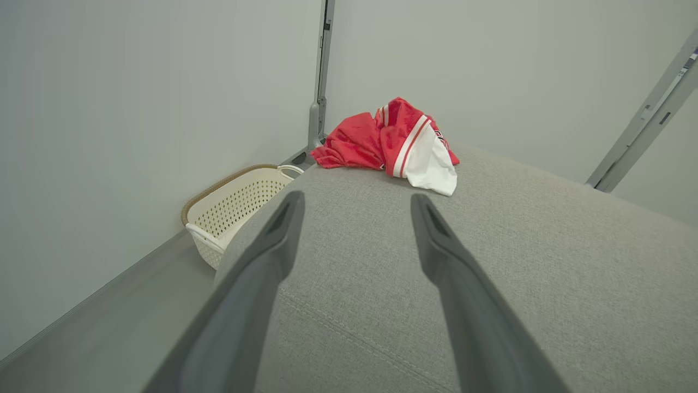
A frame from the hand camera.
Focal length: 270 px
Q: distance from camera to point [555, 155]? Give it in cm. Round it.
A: 82 centimetres, roughly.
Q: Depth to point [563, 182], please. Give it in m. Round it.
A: It's roughly 0.49 metres from the lens.
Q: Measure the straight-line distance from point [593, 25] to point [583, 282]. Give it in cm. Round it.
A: Around 72 centimetres.
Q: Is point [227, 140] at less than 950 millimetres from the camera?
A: yes
